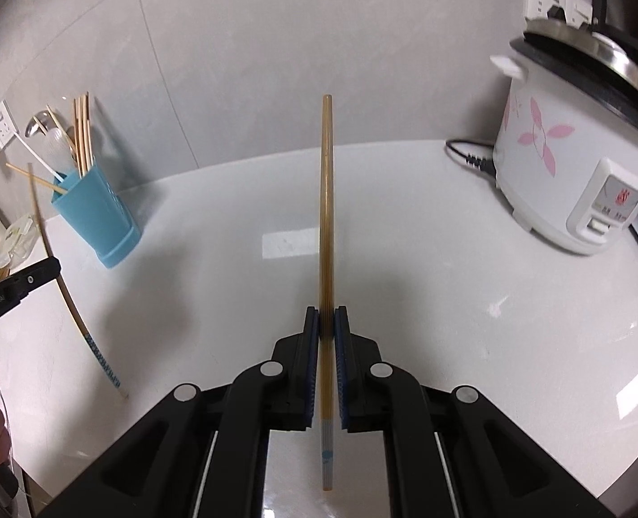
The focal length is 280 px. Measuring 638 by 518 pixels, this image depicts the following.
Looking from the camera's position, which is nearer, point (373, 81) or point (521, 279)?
point (521, 279)

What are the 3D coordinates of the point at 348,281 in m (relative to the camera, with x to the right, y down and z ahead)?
(0.029, 0.022, 0.268)

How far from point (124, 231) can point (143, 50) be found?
0.256m

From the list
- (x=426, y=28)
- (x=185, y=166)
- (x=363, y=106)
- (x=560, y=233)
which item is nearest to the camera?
(x=560, y=233)

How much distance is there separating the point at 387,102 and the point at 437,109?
0.268ft

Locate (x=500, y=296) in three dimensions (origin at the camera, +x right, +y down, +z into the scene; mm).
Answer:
(182, 40, 234)

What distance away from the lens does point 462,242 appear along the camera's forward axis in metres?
0.278

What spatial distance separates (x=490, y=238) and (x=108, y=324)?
47.3 cm

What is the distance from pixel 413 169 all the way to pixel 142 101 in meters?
0.414

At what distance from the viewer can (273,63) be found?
0.289 metres

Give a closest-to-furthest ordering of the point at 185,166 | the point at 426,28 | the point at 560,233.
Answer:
the point at 560,233, the point at 426,28, the point at 185,166

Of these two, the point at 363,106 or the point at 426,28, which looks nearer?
the point at 426,28

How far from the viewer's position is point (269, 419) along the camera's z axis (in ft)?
0.229

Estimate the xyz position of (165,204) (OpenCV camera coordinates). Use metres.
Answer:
(-0.240, -0.082, 0.377)

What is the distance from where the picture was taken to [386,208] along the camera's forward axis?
0.318 meters

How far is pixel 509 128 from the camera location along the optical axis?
0.776 feet

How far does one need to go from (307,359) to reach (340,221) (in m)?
0.239

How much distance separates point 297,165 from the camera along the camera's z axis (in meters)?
0.386

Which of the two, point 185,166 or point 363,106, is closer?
point 363,106

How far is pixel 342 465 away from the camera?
17.1 centimetres

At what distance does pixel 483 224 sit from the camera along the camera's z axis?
11.34 inches

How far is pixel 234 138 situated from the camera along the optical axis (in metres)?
0.377

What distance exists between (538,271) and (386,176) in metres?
0.231
